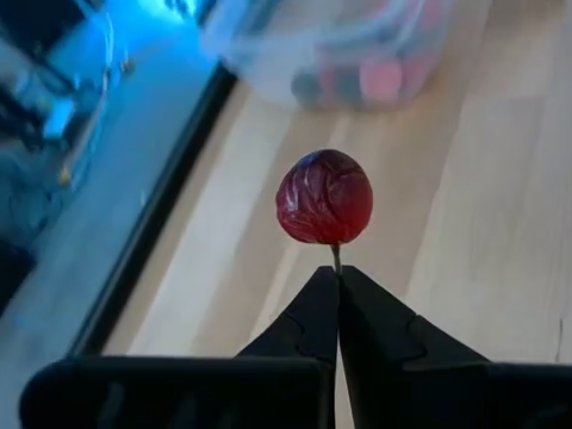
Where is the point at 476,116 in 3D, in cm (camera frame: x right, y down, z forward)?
(12.5, -6.4, 24.7)

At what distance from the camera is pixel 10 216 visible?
2.461 meters

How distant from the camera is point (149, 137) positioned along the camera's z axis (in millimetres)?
2242

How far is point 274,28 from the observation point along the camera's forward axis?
369mm

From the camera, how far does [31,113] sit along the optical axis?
293.2 cm

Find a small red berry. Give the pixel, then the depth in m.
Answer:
[324, 197], 0.101 m

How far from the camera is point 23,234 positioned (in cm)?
247.1

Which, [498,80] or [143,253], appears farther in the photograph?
[143,253]

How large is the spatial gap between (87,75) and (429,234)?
3.491 metres

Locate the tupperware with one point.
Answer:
(334, 54)

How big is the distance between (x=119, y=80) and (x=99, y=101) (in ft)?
0.729

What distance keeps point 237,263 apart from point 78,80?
3.475 meters

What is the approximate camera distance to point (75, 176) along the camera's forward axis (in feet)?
8.323

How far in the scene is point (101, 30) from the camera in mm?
3349

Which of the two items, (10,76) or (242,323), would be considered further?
(10,76)

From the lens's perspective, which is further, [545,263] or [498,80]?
[498,80]

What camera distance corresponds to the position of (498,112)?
23.9cm

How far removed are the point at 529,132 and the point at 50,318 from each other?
7.491 feet

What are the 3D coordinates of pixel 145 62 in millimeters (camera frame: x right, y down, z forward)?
(-979, -1064, 2742)
